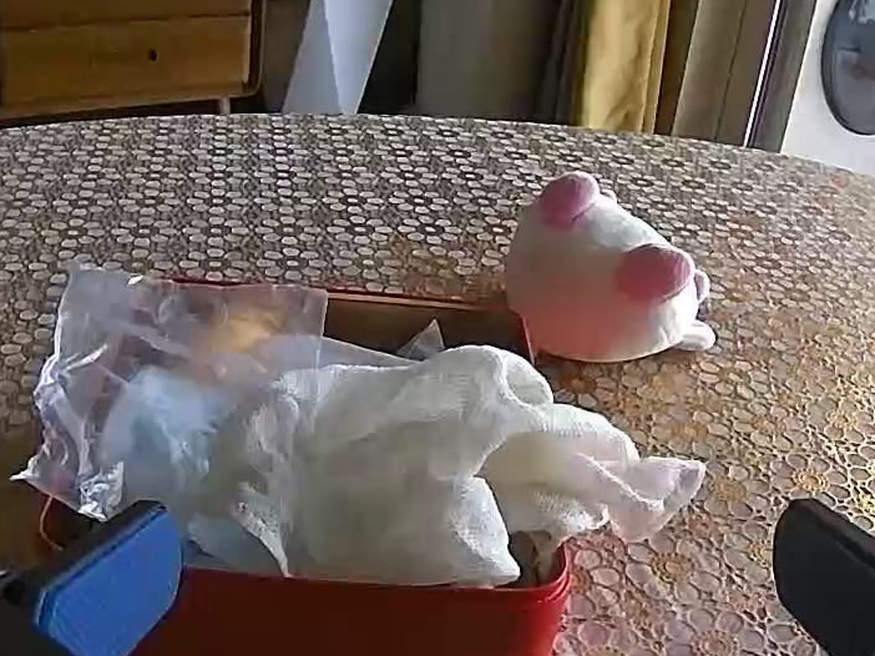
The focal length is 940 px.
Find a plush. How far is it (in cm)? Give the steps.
Pixel: (595, 284)
Opposite edges: (518, 223), (669, 347)
Apparent size = √((669 − 518)² + (347 − 223)²) = 195 px
True size ≈ 10.6 cm
Distance from the camera = focal length × true size / apparent size = 940 × 10.6 / 195 = 51.1 cm
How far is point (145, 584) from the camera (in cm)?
12.5
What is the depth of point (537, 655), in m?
0.307
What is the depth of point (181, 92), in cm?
174.5
